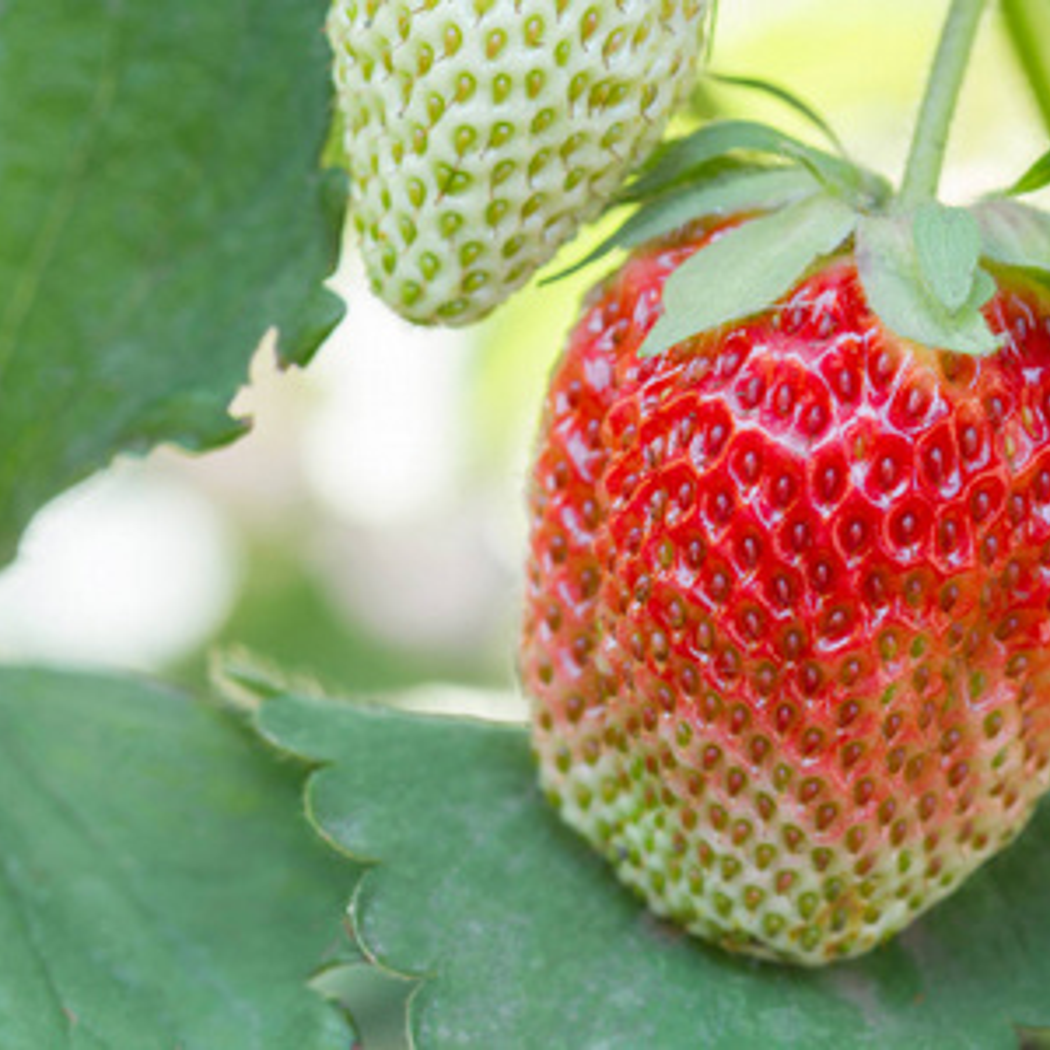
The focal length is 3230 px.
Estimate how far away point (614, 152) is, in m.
0.171
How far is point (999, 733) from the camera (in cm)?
16.9
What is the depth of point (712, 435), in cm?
16.6
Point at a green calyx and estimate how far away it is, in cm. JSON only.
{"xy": [911, 246], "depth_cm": 16.5}
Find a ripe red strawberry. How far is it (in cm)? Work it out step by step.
Location: (824, 593)
Edges: (642, 894), (1027, 278)
Apparent size = √((1027 − 642)² + (894 − 278)²) = 726 px
Real size ≈ 3.8 cm
Depth = focal length × real size ÷ apparent size = 3230 × 3.8 ÷ 726 = 16.9 cm
